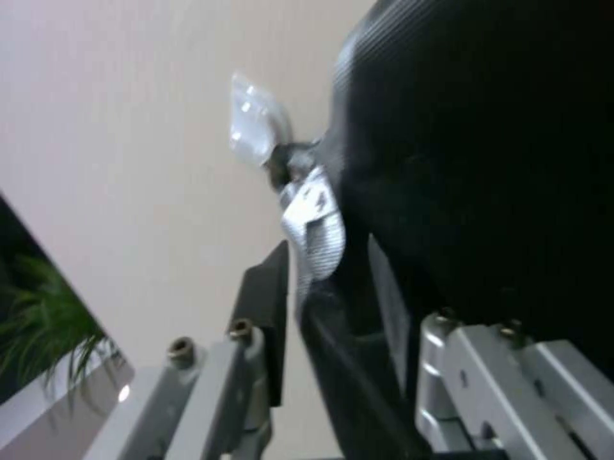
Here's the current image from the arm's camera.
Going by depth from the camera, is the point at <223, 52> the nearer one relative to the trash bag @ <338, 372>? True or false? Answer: False
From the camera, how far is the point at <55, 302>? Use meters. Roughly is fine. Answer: 1.13 meters
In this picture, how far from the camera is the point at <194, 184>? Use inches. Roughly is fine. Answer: 12 inches
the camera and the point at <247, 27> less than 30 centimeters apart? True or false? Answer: True
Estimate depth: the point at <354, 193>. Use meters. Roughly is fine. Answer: 0.12 meters
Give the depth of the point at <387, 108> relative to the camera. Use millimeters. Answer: 100 millimeters
